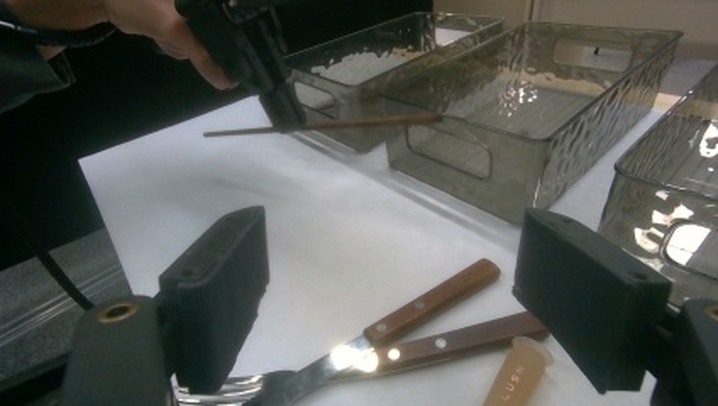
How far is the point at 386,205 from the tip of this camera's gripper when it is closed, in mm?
212

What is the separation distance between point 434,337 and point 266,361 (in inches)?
3.98

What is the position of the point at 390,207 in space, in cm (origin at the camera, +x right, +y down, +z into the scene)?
(2.8, 0.4, 32.1)

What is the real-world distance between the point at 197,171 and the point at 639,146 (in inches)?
15.83

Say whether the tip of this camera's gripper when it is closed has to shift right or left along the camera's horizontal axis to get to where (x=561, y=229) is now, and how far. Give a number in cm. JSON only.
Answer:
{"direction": "right", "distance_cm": 4.0}

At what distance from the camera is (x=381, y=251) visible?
281mm

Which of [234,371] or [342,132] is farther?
[342,132]

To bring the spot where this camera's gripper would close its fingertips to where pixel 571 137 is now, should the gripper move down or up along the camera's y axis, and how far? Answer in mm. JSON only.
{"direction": "up", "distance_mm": 52}

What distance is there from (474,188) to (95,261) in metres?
1.475

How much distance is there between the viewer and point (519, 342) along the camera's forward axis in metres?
0.195

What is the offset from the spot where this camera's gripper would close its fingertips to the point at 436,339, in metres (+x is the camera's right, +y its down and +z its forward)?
(0.035, 0.070, 0.095)

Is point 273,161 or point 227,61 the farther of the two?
point 273,161

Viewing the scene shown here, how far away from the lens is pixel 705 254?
18.5 cm

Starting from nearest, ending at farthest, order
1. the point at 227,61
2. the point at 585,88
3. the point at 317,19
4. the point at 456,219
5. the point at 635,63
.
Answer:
1. the point at 227,61
2. the point at 456,219
3. the point at 635,63
4. the point at 585,88
5. the point at 317,19

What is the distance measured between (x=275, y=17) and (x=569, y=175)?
27.9cm

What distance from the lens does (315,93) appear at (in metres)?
0.407

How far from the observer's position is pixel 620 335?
7.0cm

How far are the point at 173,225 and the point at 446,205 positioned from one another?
0.250m

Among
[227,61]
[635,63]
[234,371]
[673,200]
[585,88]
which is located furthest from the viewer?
[585,88]

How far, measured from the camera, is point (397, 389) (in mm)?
198

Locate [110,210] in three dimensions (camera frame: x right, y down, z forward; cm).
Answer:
(-25.6, 0.8, 37.8)

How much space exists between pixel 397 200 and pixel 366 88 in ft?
0.379

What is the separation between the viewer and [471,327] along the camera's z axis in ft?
0.688

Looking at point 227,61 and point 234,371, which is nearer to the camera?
point 234,371

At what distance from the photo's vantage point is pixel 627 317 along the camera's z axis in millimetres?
68

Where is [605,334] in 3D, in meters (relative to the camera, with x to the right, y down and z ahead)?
(0.049, 0.026, 0.073)

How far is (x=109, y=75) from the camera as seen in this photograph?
3.694 ft
